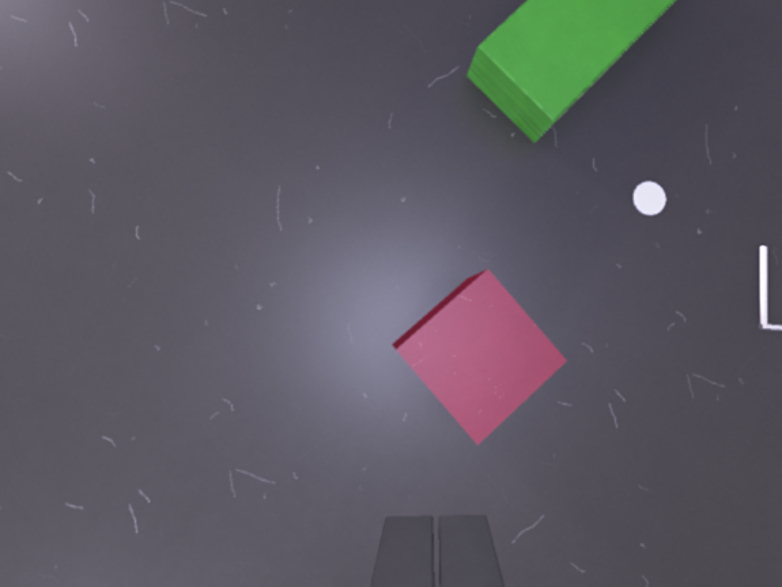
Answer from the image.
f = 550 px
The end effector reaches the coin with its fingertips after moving 13.5 cm to the right, 4.6 cm up and 24.3 cm forward.
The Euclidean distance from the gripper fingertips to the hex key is 30.8 cm.
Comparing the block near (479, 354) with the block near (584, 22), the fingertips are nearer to the block near (479, 354).
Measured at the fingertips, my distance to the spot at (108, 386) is 25.4 cm.
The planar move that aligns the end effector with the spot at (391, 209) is 2.4 cm to the left and 4.1 cm up.
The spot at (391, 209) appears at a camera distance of 32.2 cm.
